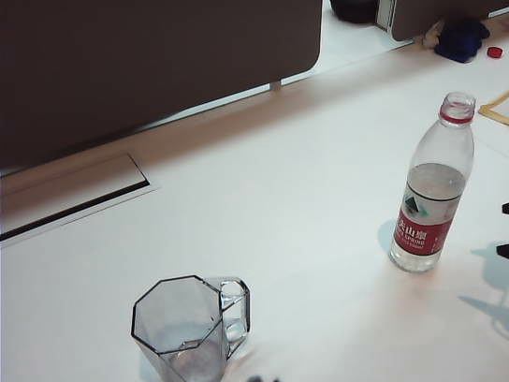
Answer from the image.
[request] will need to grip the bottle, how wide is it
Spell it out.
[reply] Six centimetres
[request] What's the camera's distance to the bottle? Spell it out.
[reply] Forty-three centimetres
